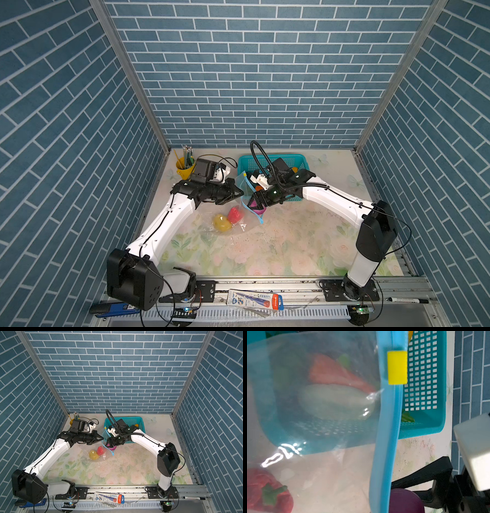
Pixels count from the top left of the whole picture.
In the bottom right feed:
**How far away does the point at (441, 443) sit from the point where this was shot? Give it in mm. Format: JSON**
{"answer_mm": 608}

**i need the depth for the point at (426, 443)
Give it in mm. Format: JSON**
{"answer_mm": 531}

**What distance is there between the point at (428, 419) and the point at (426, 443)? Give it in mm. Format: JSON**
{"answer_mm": 175}

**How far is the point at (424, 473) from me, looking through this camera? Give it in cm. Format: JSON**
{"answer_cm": 15.1}

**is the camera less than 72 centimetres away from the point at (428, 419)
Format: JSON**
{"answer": true}

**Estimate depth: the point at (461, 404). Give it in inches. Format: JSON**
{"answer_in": 28.7}

